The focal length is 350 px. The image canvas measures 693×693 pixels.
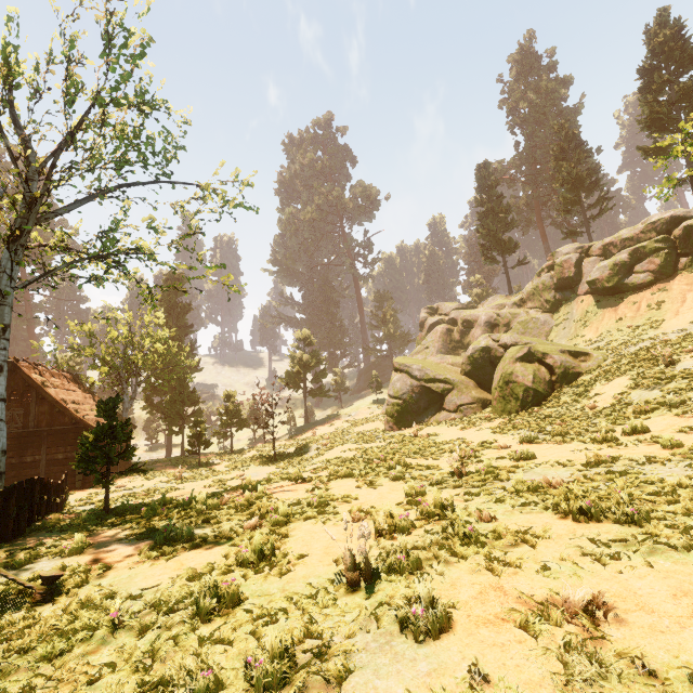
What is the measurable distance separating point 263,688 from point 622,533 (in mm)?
4701

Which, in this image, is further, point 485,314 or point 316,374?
point 316,374

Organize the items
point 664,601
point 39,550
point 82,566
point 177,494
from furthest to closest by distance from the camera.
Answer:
point 177,494, point 39,550, point 82,566, point 664,601

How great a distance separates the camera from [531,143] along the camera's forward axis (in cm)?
5112

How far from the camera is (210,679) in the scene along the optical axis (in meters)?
2.97

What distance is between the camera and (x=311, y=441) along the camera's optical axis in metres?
24.9

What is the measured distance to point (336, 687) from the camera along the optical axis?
9.27 feet

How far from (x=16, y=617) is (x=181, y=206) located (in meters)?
13.7

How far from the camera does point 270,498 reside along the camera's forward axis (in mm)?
9477

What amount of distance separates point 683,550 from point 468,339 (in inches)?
1216

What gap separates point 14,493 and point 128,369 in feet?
80.7

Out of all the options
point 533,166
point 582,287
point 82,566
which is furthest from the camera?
point 533,166

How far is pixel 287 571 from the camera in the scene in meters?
5.00

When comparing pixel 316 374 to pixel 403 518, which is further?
pixel 316 374

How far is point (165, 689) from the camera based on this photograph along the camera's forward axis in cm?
286

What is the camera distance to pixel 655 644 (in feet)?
9.18

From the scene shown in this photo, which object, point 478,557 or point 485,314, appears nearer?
point 478,557

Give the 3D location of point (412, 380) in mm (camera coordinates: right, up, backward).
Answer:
(4437, -2310, -23469)

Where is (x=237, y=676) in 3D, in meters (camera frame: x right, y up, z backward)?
(-0.96, -2.90, -3.04)

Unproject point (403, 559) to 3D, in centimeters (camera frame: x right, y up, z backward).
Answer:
(74, -278, -452)

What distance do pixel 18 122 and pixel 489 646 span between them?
17.8m

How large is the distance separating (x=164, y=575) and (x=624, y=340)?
23867 mm

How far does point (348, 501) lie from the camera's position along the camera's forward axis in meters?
8.36
